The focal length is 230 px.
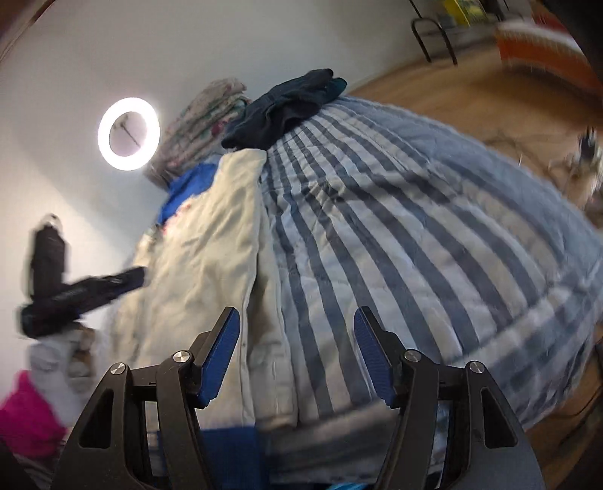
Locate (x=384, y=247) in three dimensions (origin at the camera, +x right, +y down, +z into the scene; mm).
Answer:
(57, -1, 143)

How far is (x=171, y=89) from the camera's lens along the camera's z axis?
128.1 centimetres

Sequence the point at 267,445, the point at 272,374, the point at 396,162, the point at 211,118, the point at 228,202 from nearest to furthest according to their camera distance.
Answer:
1. the point at 267,445
2. the point at 272,374
3. the point at 396,162
4. the point at 228,202
5. the point at 211,118

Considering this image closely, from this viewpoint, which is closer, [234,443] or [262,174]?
[234,443]

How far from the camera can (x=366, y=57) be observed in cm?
128.6

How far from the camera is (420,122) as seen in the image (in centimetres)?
21.6

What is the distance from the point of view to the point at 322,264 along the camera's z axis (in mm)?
168

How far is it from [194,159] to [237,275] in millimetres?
1254

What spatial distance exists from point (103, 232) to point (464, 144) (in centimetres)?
125.0

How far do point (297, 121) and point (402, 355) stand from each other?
46.6 centimetres

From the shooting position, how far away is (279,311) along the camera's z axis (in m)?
0.161

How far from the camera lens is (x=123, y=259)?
0.857 m

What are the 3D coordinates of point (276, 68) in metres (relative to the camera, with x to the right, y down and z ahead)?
(-0.145, -1.322, 1.323)

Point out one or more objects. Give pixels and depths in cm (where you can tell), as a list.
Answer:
- jacket (211, 248): 27.7 cm
- striped bedcover (414, 234): 13.6 cm
- ring light (127, 132)

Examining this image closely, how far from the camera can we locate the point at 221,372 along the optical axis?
0.268 ft

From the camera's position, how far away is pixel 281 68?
4.350 feet

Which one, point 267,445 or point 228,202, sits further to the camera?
point 228,202

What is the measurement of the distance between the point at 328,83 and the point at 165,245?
508 millimetres
